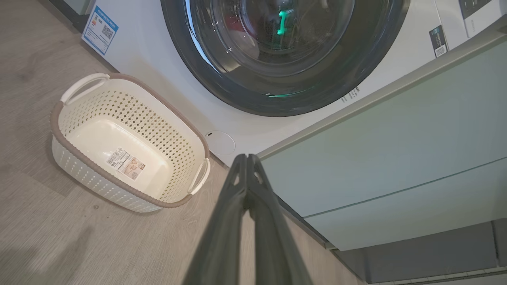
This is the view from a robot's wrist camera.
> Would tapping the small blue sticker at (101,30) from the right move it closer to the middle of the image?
no
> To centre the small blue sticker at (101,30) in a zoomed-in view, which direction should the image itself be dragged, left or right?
right
